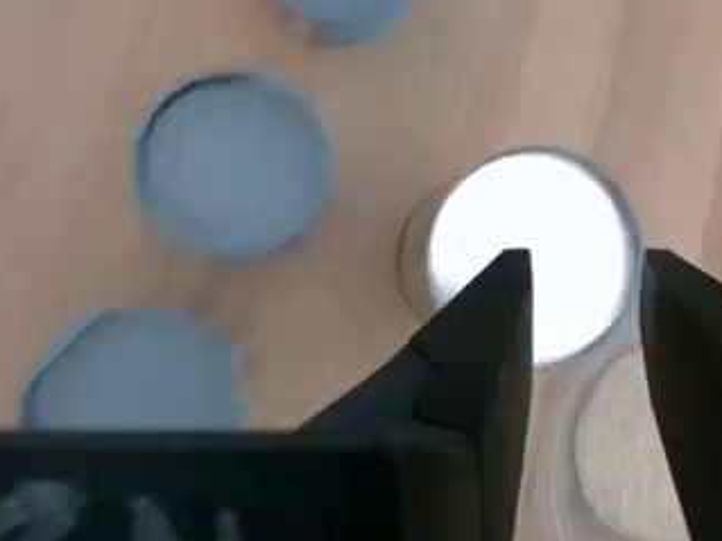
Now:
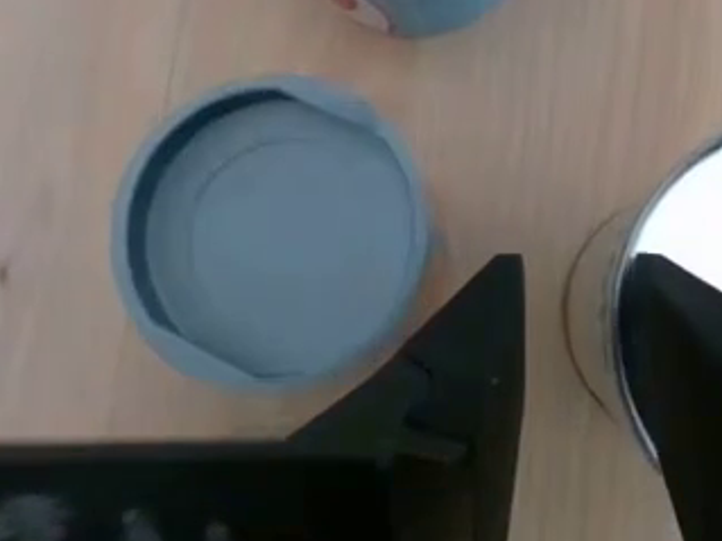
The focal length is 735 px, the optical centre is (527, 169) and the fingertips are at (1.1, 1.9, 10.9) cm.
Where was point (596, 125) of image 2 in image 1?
[439, 125]
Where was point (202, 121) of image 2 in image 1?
[196, 86]
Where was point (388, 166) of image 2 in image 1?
[308, 135]
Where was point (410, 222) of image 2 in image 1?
[320, 172]
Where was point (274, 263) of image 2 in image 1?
[228, 182]
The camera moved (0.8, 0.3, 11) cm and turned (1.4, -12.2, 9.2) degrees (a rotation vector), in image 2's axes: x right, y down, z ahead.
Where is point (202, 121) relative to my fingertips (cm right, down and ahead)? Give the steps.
Match in image 1: (196, 86)
Lens distortion: small
With the camera's turn undone = (196, 86) rotated by (-1.4, 12.2, -9.2) degrees = (363, 147)
Parallax in x = 363 - 202 = 161 px
Pixels from centre = 363 - 527 = -164 px
Depth = (focal length * move right - pixels from centre * move ahead) / parallax = (735 * 0.8 - (-164) * 11) / 161 = (588 - (-1804)) / 161 = 2392 / 161 = 14.9 cm
Right of the camera = (x - centre x) * depth / focal length = (202 - 527) * 14.9 / 735 = -6.6 cm
Down from the camera = (y - centre y) * depth / focal length = (121 - 169) * 14.9 / 735 = -1.0 cm
Offset = (right, down, depth) - fingertips = (-6.6, -1.0, 14.9) - (1.1, 1.9, 10.9) = (-7.7, -2.9, 4.0) cm
Between the fingers? no
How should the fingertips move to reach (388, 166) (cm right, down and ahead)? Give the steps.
Match in image 1: (308, 135)
Lens distortion: small
With the camera's turn undone = (308, 135) rotated by (-1.4, 12.2, -9.2) degrees = (469, 176)
Parallax in x = 469 - 388 = 81 px
Pixels from centre = 469 - 527 = -58 px
Depth = (focal length * move right - pixels from centre * move ahead) / parallax = (735 * 0.8 - (-58) * 11) / 81 = (588 - (-638)) / 81 = 1226 / 81 = 15.1 cm
Right of the camera = (x - centre x) * depth / focal length = (388 - 527) * 15.1 / 735 = -2.9 cm
Down from the camera = (y - centre y) * depth / focal length = (166 - 169) * 15.1 / 735 = -0.1 cm
Offset = (right, down, depth) - fingertips = (-2.9, -0.1, 15.1) - (1.1, 1.9, 10.9) = (-4.0, -2.0, 4.2) cm
Between the fingers? no
